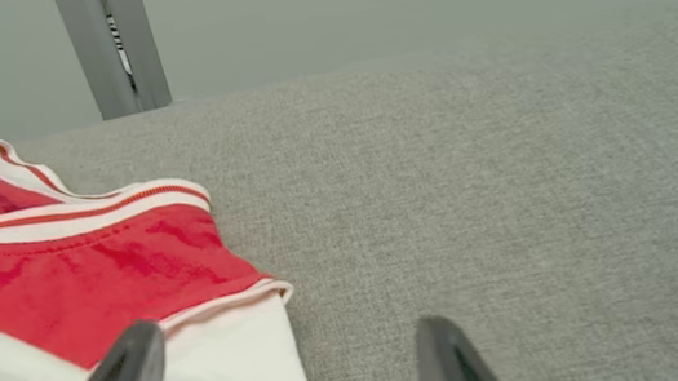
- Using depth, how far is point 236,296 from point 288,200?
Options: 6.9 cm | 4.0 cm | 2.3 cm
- 6.9 cm
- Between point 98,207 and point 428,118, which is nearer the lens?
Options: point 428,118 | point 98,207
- point 98,207
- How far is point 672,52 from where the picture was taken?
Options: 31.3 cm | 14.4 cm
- 31.3 cm
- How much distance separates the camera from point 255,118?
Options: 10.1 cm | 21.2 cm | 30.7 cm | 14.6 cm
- 30.7 cm
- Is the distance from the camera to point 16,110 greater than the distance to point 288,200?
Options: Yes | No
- Yes
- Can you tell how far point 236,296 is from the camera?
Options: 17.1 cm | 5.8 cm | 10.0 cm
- 17.1 cm
